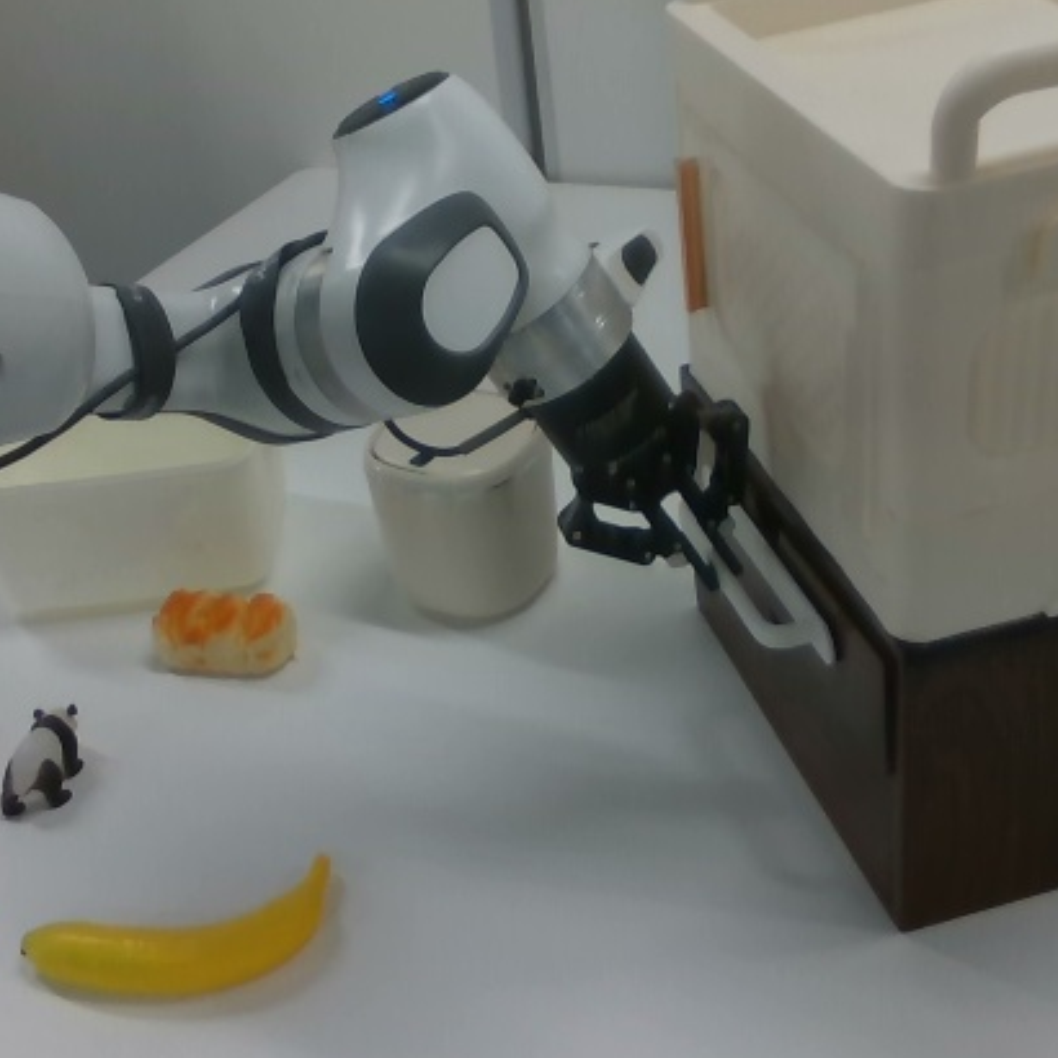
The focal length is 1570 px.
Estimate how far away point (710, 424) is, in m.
0.915
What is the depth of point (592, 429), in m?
0.868
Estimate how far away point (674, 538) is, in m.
0.936
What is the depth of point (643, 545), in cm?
93.5
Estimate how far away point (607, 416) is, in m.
0.864
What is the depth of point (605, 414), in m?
0.863
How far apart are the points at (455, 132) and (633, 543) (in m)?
0.276
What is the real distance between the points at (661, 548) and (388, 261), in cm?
28.8
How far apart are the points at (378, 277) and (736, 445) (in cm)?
27.3
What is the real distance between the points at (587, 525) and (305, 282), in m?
0.250
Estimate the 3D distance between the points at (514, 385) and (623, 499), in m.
0.111
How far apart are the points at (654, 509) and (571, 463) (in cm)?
6.0
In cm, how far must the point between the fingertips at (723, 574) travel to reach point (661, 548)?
5.1
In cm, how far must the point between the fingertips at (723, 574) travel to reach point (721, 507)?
5.1
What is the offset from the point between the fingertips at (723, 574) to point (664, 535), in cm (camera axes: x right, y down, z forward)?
-4.1, -2.4, -3.5
